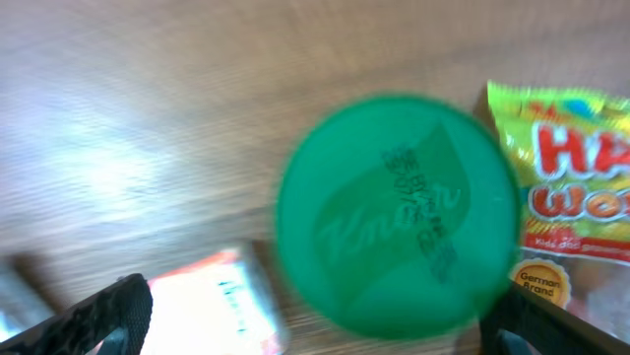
Input: What is the separation between the fingertips and the green lid at column 399, row 210?
Output: approx. 0.037 m
